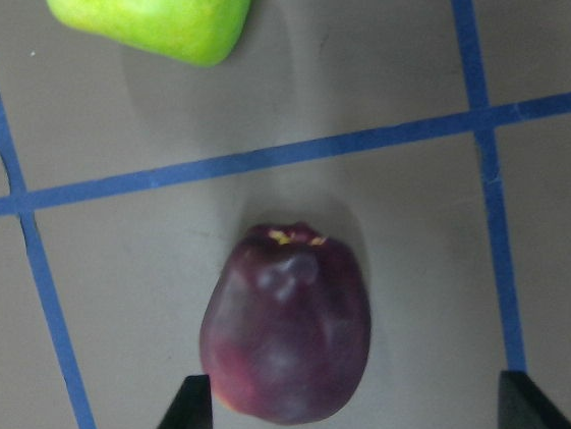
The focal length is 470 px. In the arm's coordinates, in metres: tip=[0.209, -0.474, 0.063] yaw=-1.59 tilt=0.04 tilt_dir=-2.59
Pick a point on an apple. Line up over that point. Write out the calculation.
Apple: pixel (184, 13)
Where the gripper would land: (340, 323)
Gap right in the picture ≈ -0.057 m
Gap up in the picture ≈ 0.129 m
Picture right, in the arm's axes = (cos(yaw), sin(yaw)) = (cos(-1.59), sin(-1.59)) = (-0.019, -1.000)
Picture up, in the arm's axes = (-sin(yaw), cos(yaw)) = (1.000, -0.019)
Move = gap right × picture right + gap up × picture up = -0.057 × (-0.019, -1.000) + 0.129 × (1.000, -0.019) = (0.130, 0.055) m
Target = tip + move = (0.209, -0.474) + (0.130, 0.055) = (0.339, -0.419) m
Length of the move = √(0.130² + 0.055²) = 0.141 m
Lined up to begin with (within 0.02 m)? 0.141 ≥ 0.02, so no
